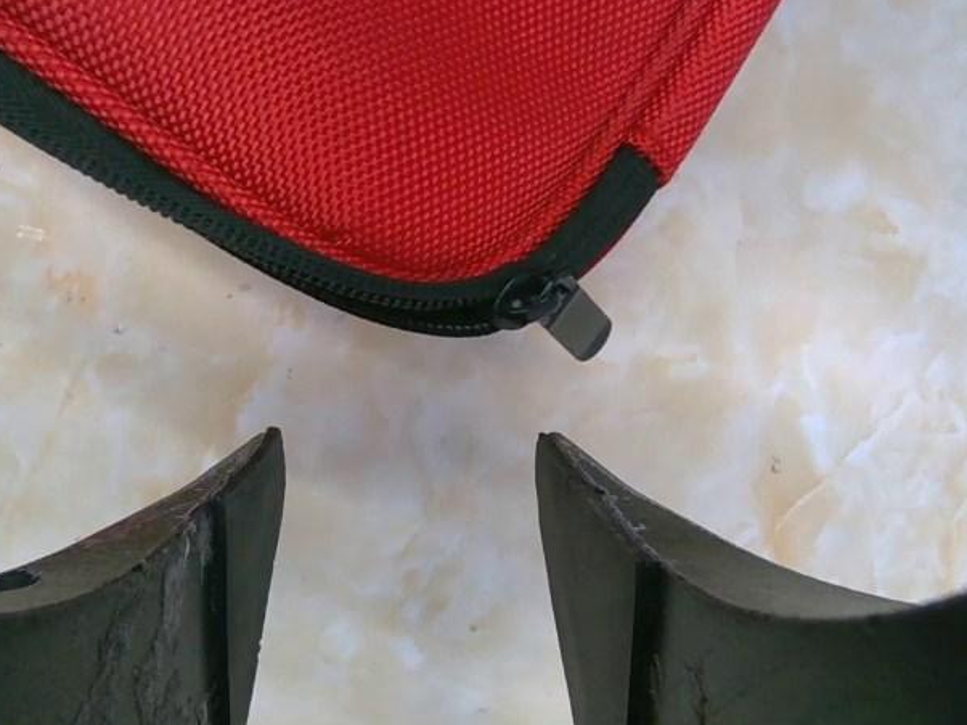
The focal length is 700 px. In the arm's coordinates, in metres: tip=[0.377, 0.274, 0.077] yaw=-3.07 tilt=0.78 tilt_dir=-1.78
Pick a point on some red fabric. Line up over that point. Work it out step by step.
Red fabric: pixel (395, 129)
Where the gripper would land: (360, 402)
Gap right in the image ≈ -0.009 m, ignoring height (the point only appears right of the landing spot because of the viewpoint)
Gap up in the image ≈ 0.063 m
Image right, in the arm's axes = (cos(yaw), sin(yaw)) = (cos(-3.07), sin(-3.07)) = (-0.997, -0.072)
Image up, in the arm's axes = (-sin(yaw), cos(yaw)) = (0.072, -0.997)
Move = gap right × image right + gap up × image up = -0.009 × (-0.997, -0.072) + 0.063 × (0.072, -0.997) = (0.014, -0.062) m
New position = tip + move = (0.377, 0.274) + (0.014, -0.062) = (0.391, 0.212) m
Length of the move = √(0.014² + (-0.062)²) = 0.064 m
Already lined up (within 0.02 m)? 0.064 ≥ 0.02, so no
